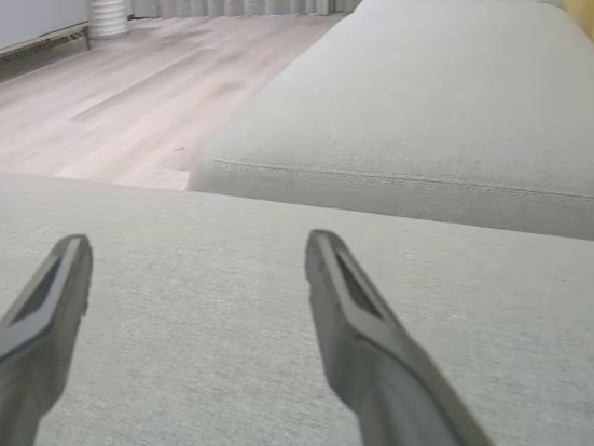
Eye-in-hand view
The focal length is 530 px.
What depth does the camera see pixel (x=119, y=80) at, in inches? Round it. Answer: approximately 93 inches
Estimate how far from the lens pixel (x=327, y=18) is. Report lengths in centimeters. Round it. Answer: approximately 353 centimeters
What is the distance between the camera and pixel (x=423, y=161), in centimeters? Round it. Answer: approximately 61 centimeters
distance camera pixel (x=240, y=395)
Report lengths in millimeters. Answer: approximately 268 millimeters
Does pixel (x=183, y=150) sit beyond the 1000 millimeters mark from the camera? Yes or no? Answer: yes
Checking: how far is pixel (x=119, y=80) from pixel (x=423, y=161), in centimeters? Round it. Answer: approximately 208 centimeters
